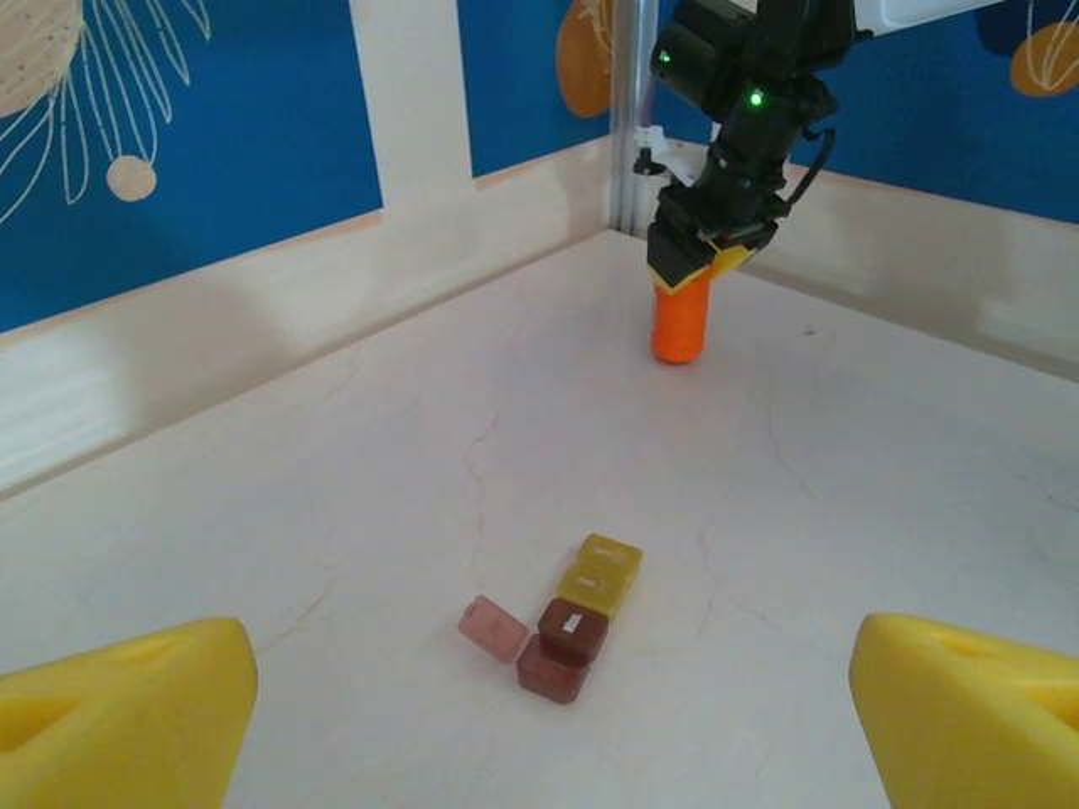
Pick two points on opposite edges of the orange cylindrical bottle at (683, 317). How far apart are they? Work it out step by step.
Physical span ≈ 5.0 cm
Edges: (654, 315), (706, 319)
Span in the image = √((706 - 654)² + (319 - 315)²) = 52 px
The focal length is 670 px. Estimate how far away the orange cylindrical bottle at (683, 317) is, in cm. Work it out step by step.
Depth = focal length × physical span / span in the image = 670 × 5.0 / 52 = 64.4 cm
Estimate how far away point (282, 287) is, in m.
0.667
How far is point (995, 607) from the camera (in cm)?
42.9
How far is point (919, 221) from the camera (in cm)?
71.9
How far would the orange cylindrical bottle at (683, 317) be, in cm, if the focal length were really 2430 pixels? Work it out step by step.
Depth = focal length × physical span / span in the image = 2430 × 5.0 / 52 = 233.7 cm
